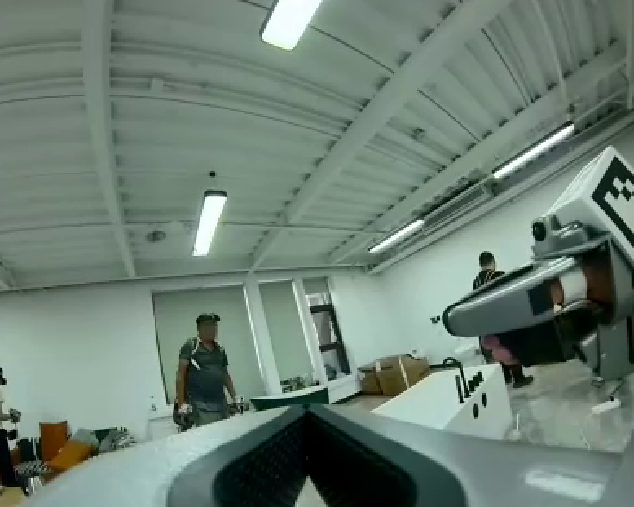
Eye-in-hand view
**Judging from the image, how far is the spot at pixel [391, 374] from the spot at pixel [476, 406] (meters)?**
2.72m

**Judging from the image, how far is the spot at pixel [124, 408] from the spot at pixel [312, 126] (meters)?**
4.14m

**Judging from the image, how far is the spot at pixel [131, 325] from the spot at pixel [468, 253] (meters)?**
5.93m

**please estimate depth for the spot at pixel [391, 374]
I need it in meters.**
3.91m

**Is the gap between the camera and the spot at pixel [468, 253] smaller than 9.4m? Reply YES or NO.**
YES

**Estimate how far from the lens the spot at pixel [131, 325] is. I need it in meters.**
2.99m

